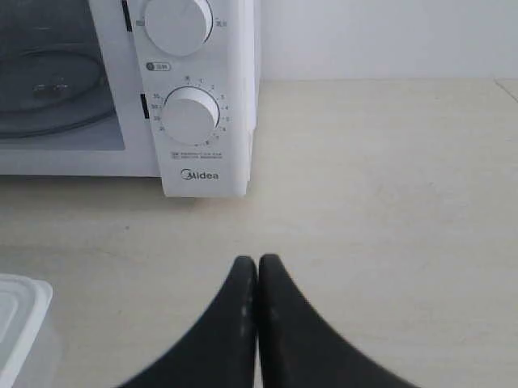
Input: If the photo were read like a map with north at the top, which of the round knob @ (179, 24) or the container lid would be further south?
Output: the container lid
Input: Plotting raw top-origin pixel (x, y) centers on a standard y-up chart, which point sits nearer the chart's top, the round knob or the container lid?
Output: the container lid
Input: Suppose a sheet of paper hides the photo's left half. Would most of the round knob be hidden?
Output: yes
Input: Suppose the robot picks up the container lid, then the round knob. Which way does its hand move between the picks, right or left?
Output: right
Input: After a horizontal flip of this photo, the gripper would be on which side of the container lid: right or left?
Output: left
